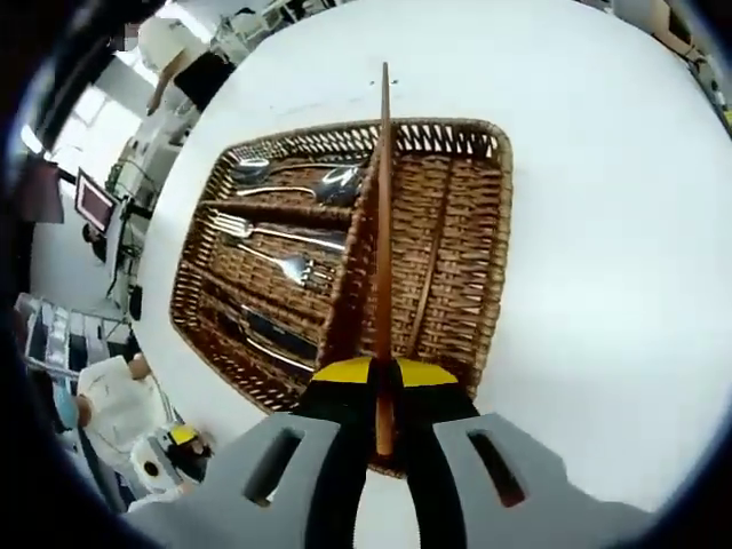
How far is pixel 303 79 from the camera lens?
1.086 feet

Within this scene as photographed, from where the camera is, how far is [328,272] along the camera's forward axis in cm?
20.0

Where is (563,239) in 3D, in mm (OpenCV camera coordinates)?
(141, -14, 148)

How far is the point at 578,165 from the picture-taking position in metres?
0.15

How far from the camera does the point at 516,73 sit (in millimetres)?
195

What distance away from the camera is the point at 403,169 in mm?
194

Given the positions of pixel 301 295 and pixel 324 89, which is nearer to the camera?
pixel 301 295

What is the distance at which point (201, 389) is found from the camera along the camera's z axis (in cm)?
24.2

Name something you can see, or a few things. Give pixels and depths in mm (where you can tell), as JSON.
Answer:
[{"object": "long wooden stick", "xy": [383, 228]}, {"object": "basket", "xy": [500, 217], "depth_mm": 126}]

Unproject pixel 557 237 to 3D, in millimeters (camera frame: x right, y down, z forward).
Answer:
(137, -16, 150)

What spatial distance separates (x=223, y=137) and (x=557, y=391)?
629 mm

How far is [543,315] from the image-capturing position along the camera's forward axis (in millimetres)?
142

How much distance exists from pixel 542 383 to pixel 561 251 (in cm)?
10.0

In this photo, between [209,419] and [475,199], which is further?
[209,419]

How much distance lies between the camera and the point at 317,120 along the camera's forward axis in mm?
273

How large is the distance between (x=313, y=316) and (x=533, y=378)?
18.1cm

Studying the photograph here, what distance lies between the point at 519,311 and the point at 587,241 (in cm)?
8.2

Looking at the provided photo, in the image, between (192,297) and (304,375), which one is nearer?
(304,375)
